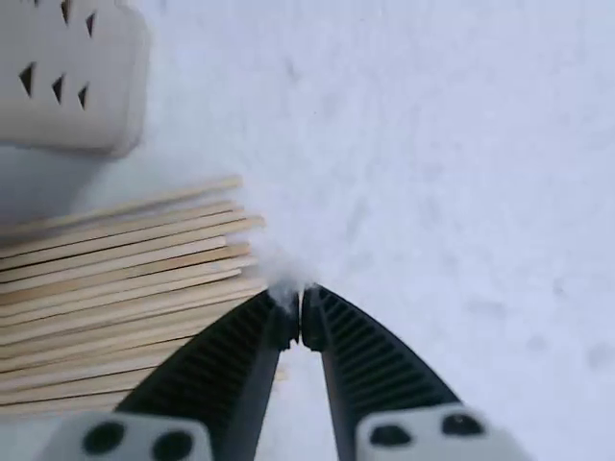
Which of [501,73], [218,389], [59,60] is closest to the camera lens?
[218,389]

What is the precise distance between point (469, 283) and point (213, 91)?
15.7 centimetres

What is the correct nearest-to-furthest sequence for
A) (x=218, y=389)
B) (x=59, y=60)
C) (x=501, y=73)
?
(x=218, y=389) → (x=59, y=60) → (x=501, y=73)

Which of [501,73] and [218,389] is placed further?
[501,73]

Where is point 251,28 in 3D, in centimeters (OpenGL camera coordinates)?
(-2.4, 9.2, -20.5)

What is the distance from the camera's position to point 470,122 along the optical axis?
0.680 feet

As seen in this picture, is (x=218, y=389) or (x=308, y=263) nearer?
(x=218, y=389)

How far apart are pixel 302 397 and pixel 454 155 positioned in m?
0.146

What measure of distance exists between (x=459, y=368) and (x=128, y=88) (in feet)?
0.691

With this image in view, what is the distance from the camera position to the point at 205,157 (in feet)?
0.709

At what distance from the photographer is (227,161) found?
8.50 inches

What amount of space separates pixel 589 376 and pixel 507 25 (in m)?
0.179

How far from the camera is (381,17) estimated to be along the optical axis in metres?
0.202

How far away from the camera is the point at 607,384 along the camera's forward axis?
22.4cm

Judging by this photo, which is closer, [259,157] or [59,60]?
[59,60]

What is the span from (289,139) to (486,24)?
10.4cm

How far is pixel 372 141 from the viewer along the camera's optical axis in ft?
0.691

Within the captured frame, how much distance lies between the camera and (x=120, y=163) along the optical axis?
0.218 metres

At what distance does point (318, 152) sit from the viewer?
213 mm

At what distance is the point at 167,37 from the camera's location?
0.681 ft

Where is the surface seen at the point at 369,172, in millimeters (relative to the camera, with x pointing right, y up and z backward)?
(33, 25, -213)

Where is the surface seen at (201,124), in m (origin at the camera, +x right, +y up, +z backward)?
(-0.049, 0.048, -0.214)
